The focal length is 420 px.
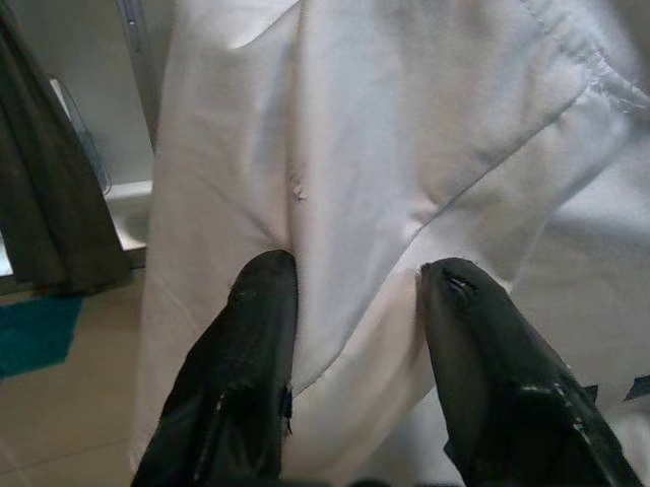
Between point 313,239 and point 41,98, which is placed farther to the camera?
point 41,98

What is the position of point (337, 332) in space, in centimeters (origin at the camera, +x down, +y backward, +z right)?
(2.1, -9.8, 0.2)

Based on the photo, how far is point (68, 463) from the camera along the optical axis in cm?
90.4

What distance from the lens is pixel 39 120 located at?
38.45 inches

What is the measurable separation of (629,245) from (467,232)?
0.044 metres

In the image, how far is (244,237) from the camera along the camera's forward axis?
0.380 ft

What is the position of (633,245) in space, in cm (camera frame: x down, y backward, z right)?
(0.0, -10.9, 8.2)

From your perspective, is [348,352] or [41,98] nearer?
[348,352]

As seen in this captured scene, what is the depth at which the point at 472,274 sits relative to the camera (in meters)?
0.089

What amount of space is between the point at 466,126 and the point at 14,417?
1.232m

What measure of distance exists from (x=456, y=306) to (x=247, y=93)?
80 mm

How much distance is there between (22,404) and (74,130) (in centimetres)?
66.9

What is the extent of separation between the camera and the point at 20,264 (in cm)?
97.8

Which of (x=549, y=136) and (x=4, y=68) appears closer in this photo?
(x=549, y=136)

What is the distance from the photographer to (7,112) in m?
0.967

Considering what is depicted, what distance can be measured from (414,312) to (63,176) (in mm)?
1119

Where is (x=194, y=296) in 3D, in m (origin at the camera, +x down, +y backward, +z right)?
(0.016, -0.127, -0.041)

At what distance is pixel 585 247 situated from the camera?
11.1cm

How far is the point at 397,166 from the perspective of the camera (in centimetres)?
10.8

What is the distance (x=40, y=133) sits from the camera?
97.8cm

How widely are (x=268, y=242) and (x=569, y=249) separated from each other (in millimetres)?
81
